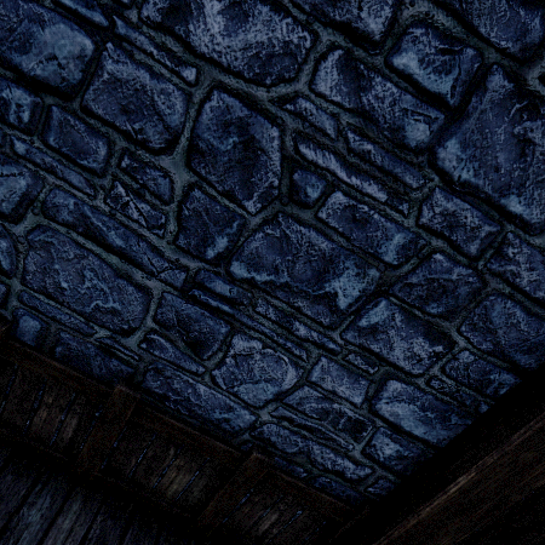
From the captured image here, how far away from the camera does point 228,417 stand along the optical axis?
2.60m

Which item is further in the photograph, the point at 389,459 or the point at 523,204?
the point at 389,459

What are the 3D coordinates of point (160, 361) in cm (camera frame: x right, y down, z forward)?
(-72, 57, 245)

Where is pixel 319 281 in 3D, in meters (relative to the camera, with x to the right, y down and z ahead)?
(0.25, 0.05, 2.13)

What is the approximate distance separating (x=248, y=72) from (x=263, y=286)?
1.07m

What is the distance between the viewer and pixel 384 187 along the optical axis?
189cm

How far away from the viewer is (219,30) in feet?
5.47

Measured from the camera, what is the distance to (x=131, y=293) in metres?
2.25

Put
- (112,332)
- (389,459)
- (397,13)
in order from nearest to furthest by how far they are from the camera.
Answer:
(397,13)
(112,332)
(389,459)

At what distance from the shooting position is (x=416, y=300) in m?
2.13

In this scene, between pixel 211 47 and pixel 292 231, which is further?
pixel 292 231

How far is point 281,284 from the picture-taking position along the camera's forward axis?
2.15m

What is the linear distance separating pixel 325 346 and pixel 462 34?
1643mm

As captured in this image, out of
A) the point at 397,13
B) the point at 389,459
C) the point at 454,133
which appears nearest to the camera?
the point at 397,13

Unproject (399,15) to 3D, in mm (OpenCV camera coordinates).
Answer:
(513, -1049, 1601)

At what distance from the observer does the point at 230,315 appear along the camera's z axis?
2.26 metres

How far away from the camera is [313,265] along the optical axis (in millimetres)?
2093

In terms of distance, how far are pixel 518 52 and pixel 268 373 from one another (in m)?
2.02

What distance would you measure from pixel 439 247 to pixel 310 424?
4.60 feet

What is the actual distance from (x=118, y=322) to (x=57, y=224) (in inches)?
26.2

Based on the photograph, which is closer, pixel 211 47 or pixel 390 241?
pixel 211 47

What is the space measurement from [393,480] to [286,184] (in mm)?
2189

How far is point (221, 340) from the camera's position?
235 centimetres
